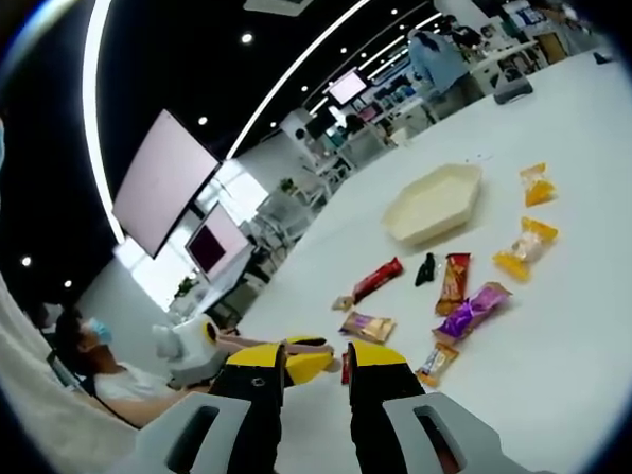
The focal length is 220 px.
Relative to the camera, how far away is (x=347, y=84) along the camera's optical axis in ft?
7.878

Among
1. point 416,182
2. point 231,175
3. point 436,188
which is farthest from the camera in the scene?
point 231,175

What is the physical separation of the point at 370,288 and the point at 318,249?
13.76 inches

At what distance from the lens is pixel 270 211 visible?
2.361 m

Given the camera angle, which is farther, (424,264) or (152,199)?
(152,199)

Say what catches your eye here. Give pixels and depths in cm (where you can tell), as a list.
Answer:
- tray (437, 202): 37.3 cm
- seated person (101, 373)

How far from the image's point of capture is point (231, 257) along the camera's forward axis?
0.898m

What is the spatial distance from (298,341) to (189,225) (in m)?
4.485

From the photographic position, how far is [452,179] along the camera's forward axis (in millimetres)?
378

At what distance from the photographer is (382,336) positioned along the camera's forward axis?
0.237m

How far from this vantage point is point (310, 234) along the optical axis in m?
0.873

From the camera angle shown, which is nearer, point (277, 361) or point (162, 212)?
point (277, 361)

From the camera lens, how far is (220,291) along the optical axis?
0.732 meters

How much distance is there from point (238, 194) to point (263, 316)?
4.395 meters

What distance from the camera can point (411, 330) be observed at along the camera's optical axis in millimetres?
222

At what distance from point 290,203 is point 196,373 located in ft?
7.176

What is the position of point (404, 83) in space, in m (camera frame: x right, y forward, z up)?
(2.257, 4.429, 3.947)

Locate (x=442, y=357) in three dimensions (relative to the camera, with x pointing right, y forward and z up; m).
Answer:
(0.115, 0.159, -0.110)
